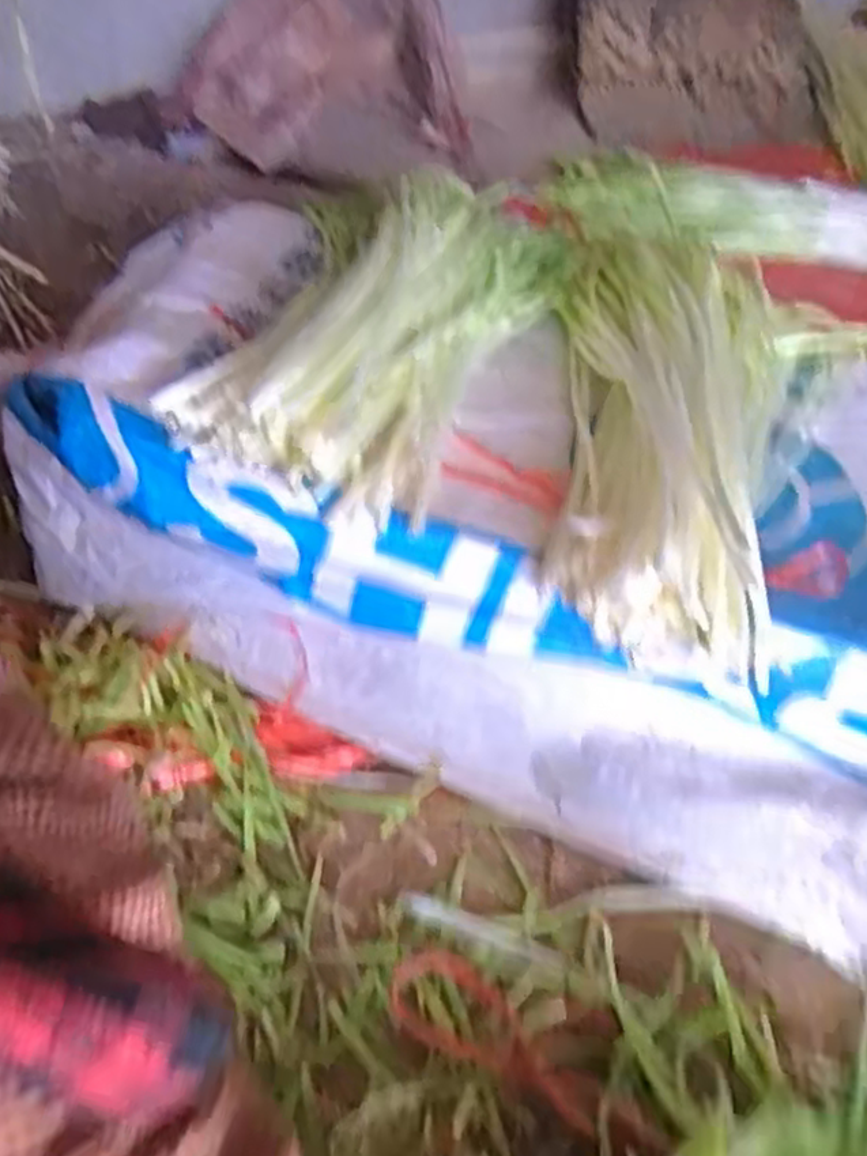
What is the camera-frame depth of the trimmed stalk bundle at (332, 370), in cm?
67.9
